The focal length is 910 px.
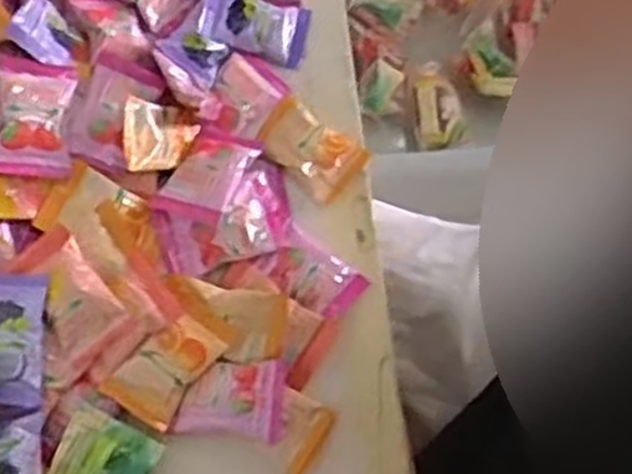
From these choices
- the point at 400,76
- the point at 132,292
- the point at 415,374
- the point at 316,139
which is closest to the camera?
the point at 132,292

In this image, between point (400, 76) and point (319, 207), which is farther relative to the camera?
point (400, 76)

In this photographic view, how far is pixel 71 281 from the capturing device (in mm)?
396

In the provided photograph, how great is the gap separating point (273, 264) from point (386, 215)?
25.3 cm

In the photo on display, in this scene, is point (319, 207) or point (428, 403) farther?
point (428, 403)

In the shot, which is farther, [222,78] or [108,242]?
[222,78]

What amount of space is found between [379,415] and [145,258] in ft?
0.42

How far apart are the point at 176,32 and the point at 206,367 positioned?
6.58 inches

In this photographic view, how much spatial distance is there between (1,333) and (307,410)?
137mm

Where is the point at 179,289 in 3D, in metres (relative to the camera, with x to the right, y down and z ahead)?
(-0.062, 0.023, 0.414)

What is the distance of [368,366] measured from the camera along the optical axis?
0.43 metres

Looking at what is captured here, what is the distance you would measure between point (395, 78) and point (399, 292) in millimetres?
646

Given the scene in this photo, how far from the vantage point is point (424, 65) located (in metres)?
1.23

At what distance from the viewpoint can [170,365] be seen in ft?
1.34

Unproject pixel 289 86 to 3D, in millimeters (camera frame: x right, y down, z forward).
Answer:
(-14, -78, 464)

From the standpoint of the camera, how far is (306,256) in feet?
1.41

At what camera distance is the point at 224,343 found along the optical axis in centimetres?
41.7

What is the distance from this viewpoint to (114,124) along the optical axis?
0.42m

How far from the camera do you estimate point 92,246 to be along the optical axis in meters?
0.41

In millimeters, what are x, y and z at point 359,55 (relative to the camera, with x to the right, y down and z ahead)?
(60, -250, 1235)

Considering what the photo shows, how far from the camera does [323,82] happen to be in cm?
47.2

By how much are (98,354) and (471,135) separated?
887mm

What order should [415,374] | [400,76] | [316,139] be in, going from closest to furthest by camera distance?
[316,139], [415,374], [400,76]
